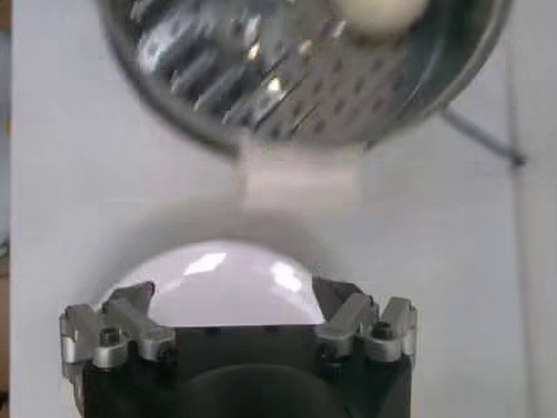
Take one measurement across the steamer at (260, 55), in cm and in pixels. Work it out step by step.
Physical span ~ 25.4 cm
Endpoints: (117, 55), (489, 55)
Apparent span = 489 - 117 = 372 px
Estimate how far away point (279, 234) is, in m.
0.479
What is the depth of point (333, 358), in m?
0.151
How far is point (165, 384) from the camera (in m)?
0.138
